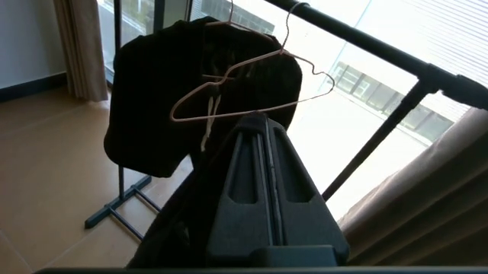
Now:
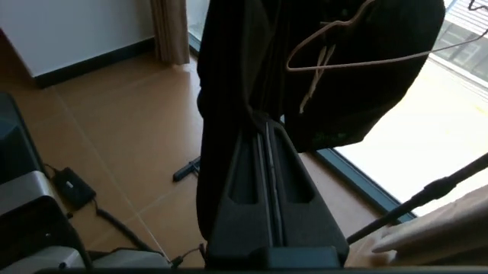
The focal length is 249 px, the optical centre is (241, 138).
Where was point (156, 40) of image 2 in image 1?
[69, 76]
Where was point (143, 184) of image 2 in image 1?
[46, 236]
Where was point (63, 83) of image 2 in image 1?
out of view
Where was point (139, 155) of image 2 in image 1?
[43, 202]
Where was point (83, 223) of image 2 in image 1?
out of view
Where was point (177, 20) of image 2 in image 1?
[92, 57]
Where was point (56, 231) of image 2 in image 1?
out of view
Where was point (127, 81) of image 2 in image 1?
[31, 119]
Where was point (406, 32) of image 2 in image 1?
[276, 86]
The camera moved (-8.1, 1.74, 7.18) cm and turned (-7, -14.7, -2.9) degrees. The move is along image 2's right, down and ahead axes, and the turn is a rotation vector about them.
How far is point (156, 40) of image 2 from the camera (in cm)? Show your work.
In image 1: (69, 76)
Lens distortion: small
Without the rotation = (69, 76) rotated by (7, 14.7, 2.9) degrees = (150, 46)
Disparity in x = 150 − 156 = -6 px, too small to triangulate
Estimated depth ≈ 179.7 cm
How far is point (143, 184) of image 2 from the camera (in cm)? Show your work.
In image 1: (46, 236)
Lens distortion: small
Without the rotation = (46, 236) rotated by (7, 14.7, 2.9) degrees = (135, 184)
Disparity in x = 135 − 143 = -8 px, too small to triangulate
Estimated depth ≈ 131.8 cm
